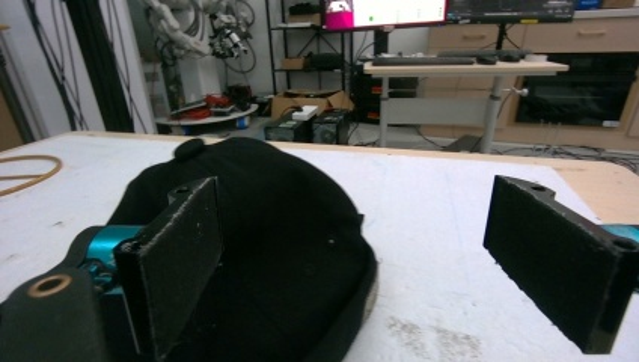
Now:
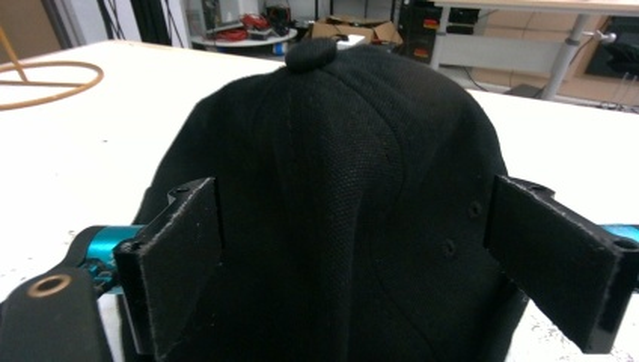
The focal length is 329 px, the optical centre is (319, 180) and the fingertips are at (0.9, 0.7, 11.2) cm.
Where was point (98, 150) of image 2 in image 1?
[51, 232]
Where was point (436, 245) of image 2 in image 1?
[298, 268]
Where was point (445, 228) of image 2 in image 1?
[306, 255]
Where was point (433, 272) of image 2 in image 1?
[293, 288]
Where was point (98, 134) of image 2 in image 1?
[50, 219]
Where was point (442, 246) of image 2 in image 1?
[304, 268]
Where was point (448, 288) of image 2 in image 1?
[306, 299]
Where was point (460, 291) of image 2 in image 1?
[315, 300]
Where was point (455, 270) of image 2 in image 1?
[314, 284]
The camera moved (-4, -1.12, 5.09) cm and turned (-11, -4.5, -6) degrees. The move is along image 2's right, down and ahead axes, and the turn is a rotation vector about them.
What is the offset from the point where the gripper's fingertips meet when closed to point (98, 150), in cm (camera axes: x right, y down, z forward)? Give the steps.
Match in image 1: (51, 232)
Lens distortion: small
Without the rotation = (51, 232) rotated by (11, 4.5, 6) degrees = (92, 142)
Parallax in y = 142 − 150 = -8 px, too small to triangulate
Depth ≈ 26.3 cm
Right of the camera ≈ -17.8 cm
Down from the camera ≈ -2.5 cm
From the fingertips = (right, down, depth) − fingertips = (-17.8, -2.5, 26.3) − (0.9, 0.7, 11.2) = (-18.7, -3.2, 15.1) cm
Between the fingers? no
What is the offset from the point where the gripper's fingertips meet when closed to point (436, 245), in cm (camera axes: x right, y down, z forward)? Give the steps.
Match in image 1: (298, 268)
Lens distortion: small
Without the rotation = (298, 268) rotated by (11, 4.5, 6) degrees = (319, 202)
Parallax in x = 319 − 436 = -117 px
Pixels from centre = 319 − 319 = 0 px
Depth = (focal length × move right − pixels from centre × move ahead) / parallax = (329 × (-4) − 0 × 5.09) / (-117) = (-1316 − 0) / (-117) = -1316 / (-117) = 11.2 cm
Right of the camera = (x − centre x) × depth / focal length = (436 − 319) × 11.2 / 329 = 4.0 cm
Down from the camera = (y − centre y) × depth / focal length = (245 − 180) × 11.2 / 329 = 2.2 cm
From the fingertips = (right, down, depth) − fingertips = (4.0, 2.2, 11.2) − (0.9, 0.7, 11.2) = (3.1, 1.5, 0.0) cm
Between the fingers? maybe
